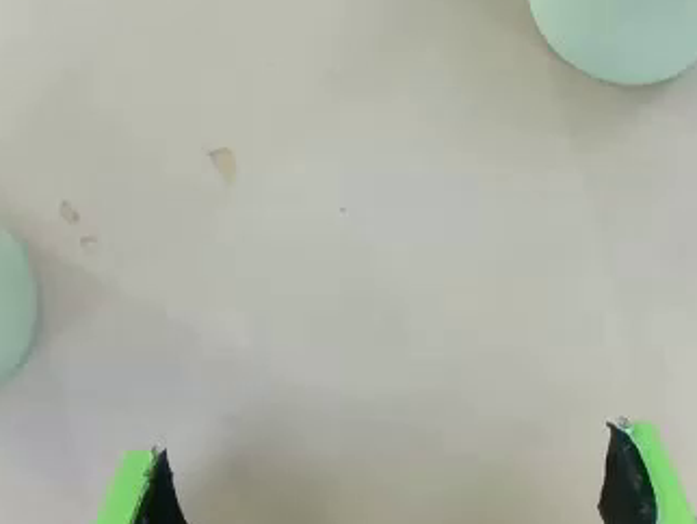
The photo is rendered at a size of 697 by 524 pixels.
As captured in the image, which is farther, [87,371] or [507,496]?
[87,371]

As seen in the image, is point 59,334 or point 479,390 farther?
point 59,334

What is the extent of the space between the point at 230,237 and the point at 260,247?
1.1 centimetres

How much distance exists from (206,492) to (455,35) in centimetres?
17.2

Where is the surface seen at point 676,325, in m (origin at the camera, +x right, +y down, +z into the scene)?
(0.103, 0.021, 0.232)

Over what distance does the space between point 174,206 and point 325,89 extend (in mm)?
64

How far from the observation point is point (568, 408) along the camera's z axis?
236 millimetres

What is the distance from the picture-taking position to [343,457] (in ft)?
0.806

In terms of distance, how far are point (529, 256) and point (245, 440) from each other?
108 millimetres

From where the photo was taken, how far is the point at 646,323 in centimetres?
23.4

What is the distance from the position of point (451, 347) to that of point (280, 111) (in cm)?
9.5

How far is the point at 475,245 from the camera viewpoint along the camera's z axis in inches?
9.62

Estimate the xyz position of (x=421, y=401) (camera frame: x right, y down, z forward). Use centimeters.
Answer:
(2.3, 4.4, 24.3)

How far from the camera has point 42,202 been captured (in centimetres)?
27.0

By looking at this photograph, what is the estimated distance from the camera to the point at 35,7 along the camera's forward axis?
27.7 centimetres

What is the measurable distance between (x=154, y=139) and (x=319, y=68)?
0.204 ft

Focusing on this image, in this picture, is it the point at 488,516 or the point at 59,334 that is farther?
the point at 59,334

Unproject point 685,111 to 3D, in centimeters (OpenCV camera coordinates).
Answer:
(11.0, -4.8, 23.7)

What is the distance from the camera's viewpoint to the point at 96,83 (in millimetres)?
270

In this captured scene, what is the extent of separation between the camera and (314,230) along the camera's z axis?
25.3cm

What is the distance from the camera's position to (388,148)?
25.1 cm
